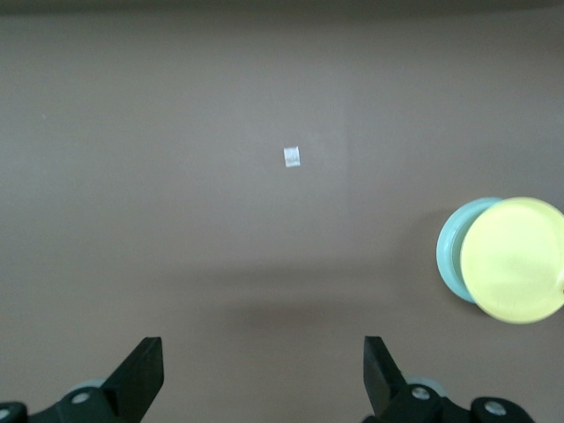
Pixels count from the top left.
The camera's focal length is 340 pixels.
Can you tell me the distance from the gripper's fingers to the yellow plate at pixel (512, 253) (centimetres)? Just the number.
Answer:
44.8
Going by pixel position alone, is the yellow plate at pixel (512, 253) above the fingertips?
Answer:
yes
